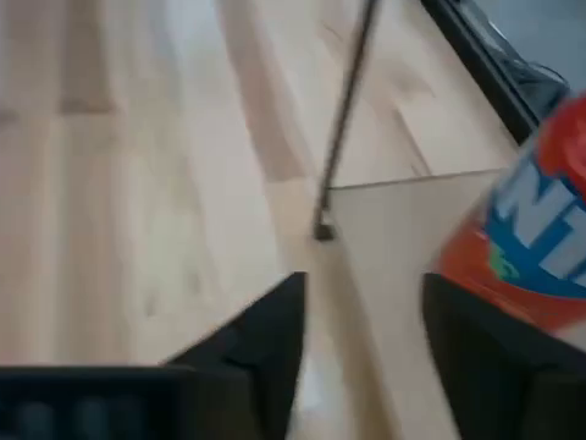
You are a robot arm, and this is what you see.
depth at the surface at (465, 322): 76 mm
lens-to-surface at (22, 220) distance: 256 mm
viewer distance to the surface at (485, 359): 69 mm
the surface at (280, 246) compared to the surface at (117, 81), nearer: the surface at (280, 246)
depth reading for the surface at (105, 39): 352 mm
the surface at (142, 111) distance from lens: 312 mm
